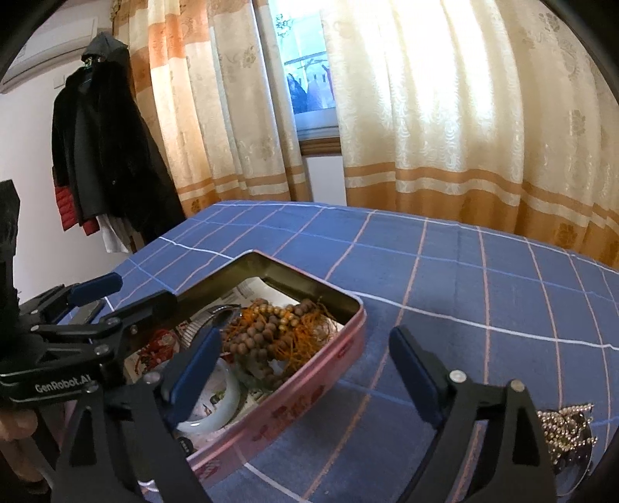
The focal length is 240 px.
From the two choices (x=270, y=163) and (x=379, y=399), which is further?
(x=270, y=163)

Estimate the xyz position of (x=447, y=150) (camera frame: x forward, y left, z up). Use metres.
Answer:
(0.483, -0.381, 0.298)

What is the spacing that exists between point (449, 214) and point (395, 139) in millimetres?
259

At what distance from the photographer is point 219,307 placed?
0.237 m

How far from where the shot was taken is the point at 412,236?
301 mm

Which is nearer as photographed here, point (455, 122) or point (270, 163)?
point (455, 122)

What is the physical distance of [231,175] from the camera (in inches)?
36.82

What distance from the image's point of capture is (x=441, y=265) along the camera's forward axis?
9.64 inches

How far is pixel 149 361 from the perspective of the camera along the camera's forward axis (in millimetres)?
186

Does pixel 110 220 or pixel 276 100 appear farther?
pixel 110 220

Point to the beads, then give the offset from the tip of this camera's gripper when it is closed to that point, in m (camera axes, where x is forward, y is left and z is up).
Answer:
(271, 329), offset (0.035, 0.023, -0.010)

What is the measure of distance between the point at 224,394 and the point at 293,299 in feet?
0.403

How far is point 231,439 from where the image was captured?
3.90 inches

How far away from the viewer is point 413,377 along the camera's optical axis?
7.8 centimetres

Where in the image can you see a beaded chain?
[565,422]

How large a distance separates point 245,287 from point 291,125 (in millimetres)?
676

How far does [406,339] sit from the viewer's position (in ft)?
0.301

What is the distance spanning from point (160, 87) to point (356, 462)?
135.0 centimetres

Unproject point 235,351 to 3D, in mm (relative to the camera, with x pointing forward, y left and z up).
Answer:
(161, 49, -63)
